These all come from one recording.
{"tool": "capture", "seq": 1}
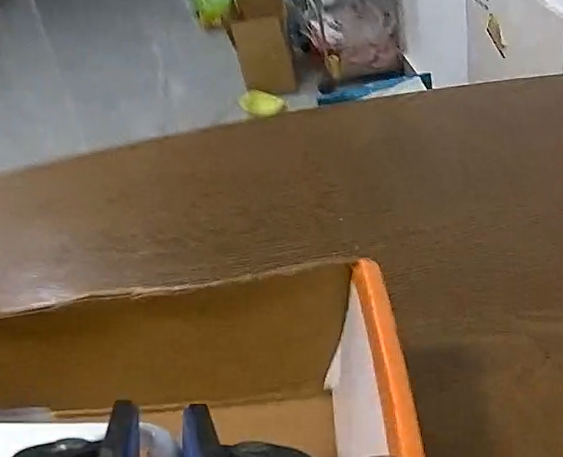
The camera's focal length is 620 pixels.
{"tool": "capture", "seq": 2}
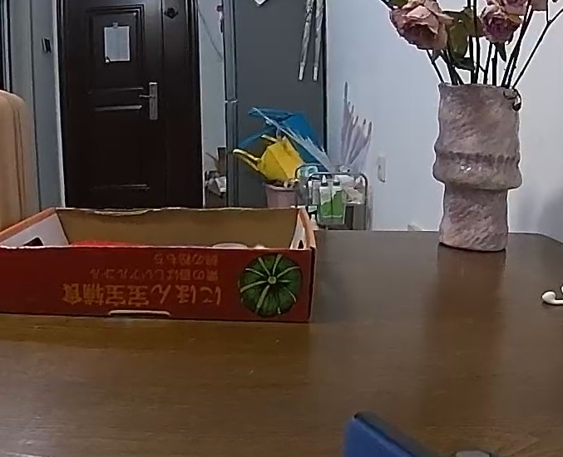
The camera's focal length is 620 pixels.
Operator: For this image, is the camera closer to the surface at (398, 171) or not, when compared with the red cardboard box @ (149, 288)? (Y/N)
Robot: N.
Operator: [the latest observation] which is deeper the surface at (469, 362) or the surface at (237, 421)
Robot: The surface at (469, 362).
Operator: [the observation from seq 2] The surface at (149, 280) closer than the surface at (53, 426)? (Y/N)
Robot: N.
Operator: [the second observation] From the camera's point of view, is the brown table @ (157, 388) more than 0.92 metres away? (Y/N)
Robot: N.
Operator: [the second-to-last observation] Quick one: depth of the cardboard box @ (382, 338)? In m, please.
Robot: ~0.17 metres.
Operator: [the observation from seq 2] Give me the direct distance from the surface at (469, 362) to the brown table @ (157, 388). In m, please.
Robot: ~0.26 metres.
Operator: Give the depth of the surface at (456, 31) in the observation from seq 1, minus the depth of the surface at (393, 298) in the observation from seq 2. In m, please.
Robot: 0.72 metres.
